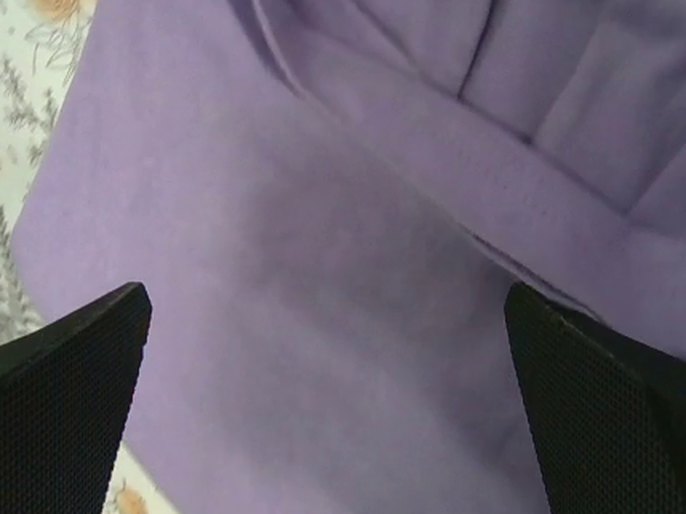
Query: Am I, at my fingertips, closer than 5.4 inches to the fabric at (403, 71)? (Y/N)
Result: Y
